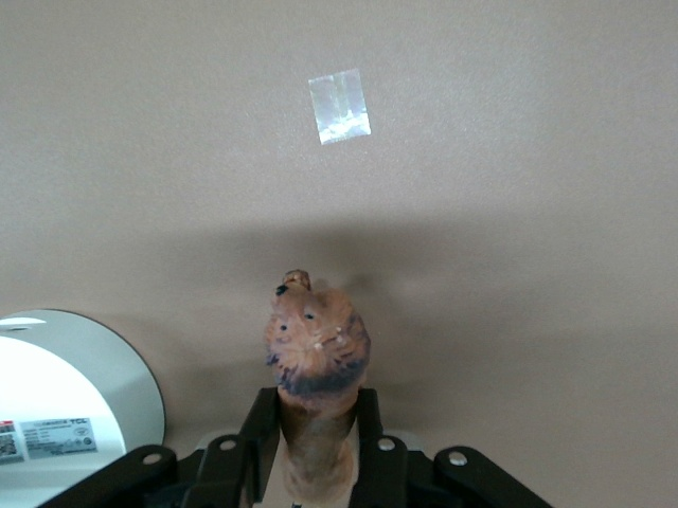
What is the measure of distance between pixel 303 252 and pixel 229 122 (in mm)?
70

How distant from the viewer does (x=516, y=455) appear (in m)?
0.217

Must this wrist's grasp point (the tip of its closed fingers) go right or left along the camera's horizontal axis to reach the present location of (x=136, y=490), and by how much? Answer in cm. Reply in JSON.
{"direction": "left", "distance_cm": 4.0}

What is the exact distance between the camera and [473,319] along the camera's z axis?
20.4 centimetres

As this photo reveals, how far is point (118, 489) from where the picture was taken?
97 millimetres

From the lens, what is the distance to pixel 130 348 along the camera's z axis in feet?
0.694

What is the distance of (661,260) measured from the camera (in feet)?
0.644

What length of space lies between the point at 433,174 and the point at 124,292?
165 millimetres

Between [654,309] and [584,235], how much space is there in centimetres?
5.3

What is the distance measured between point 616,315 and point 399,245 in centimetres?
11.3

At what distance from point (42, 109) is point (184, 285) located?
106 millimetres

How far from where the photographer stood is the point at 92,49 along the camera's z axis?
188mm

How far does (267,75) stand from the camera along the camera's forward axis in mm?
187

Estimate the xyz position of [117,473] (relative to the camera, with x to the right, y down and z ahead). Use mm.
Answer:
(-57, 54, 103)

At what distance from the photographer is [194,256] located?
203 mm

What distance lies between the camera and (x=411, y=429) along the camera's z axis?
0.216m

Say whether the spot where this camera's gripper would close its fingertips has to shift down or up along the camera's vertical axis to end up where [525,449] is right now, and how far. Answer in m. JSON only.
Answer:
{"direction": "down", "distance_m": 0.039}

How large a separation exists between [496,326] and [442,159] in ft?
0.285

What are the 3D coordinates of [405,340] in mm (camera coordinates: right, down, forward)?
(32, 41, 208)

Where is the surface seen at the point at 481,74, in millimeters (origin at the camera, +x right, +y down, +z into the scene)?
(63, -83, 184)

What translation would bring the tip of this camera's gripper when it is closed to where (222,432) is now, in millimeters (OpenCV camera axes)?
(-54, 31, 55)

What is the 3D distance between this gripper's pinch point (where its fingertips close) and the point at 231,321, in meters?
0.071
